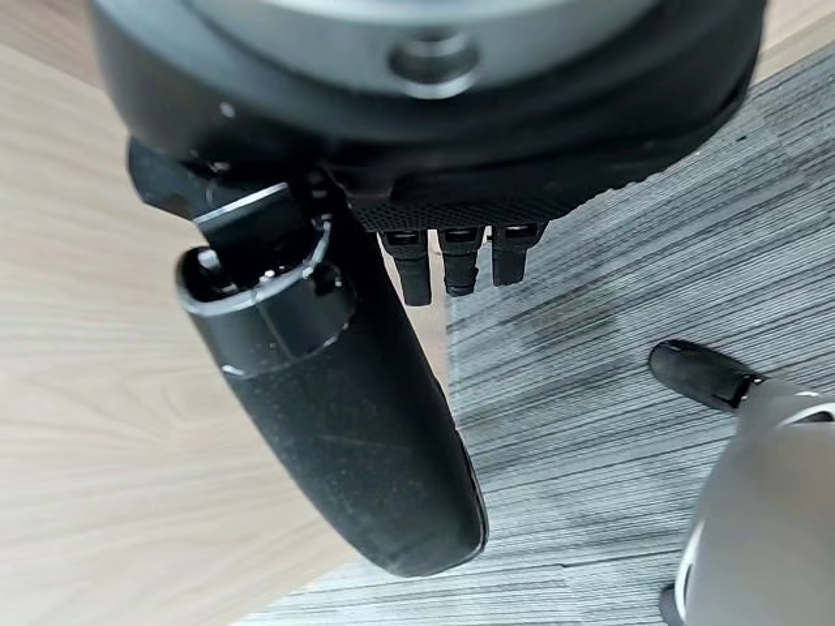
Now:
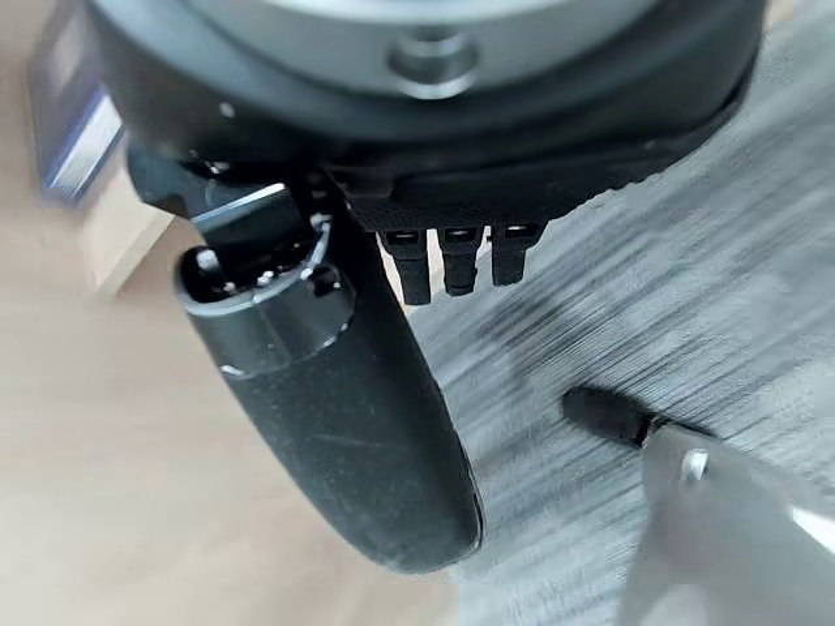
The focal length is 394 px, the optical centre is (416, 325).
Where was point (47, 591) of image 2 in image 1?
[174, 427]
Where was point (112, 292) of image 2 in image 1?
hidden
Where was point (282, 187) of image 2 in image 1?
on the gripper
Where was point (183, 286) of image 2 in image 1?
on the gripper
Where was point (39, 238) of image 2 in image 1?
hidden
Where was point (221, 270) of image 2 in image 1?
on the gripper
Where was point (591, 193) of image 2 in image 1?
on the gripper
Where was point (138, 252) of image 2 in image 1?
hidden
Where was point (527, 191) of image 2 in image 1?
on the gripper
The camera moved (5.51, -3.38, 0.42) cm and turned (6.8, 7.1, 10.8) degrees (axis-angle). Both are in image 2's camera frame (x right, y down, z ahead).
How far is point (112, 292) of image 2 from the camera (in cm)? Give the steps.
Same point in image 1: hidden, so can't triangulate
Depth by eye: about 39.1 cm
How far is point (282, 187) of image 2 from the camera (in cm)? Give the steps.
Same point in image 1: it moves with the camera, so can't triangulate
Depth by eye: about 5.7 cm
